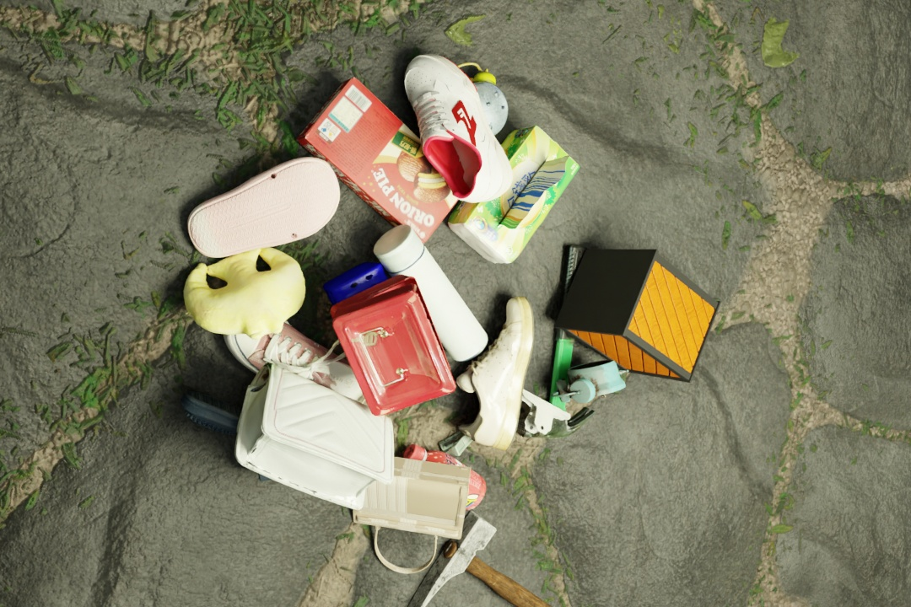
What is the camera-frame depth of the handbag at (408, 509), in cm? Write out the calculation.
Edge pixels: (352, 515), (465, 515)
Physical size parallel to the image plane ≈ 17.2 cm
Size in pixels = 465 − 352 = 113 px
Focal length ≈ 770 px
Depth = focal length × physical size ÷ size in pixels = 770 × 17.2 ÷ 113 = 117.2 cm
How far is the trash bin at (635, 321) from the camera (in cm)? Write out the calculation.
Edge pixels: (562, 296), (711, 323)
Physical size parallel to the image plane ≈ 23.8 cm
Size in pixels = √((711 − 562)² + (323 − 296)²) = 151 px
Depth = focal length × physical size ÷ size in pixels = 770 × 23.8 ÷ 151 = 121.4 cm
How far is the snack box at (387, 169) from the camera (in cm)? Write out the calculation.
Edge pixels: (324, 107), (446, 216)
Physical size parallel to the image plane ≈ 23.7 cm
Size in pixels = √((446 − 324)² + (216 − 107)²) = 164 px
Depth = focal length × physical size ÷ size in pixels = 770 × 23.7 ÷ 164 = 111.3 cm
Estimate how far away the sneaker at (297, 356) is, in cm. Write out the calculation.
Edge pixels: (223, 337), (354, 375)
Physical size parallel to the image plane ≈ 19.4 cm
Size in pixels = √((354 − 223)² + (375 − 337)²) = 136 px
Depth = focal length × physical size ÷ size in pixels = 770 × 19.4 ÷ 136 = 109.8 cm
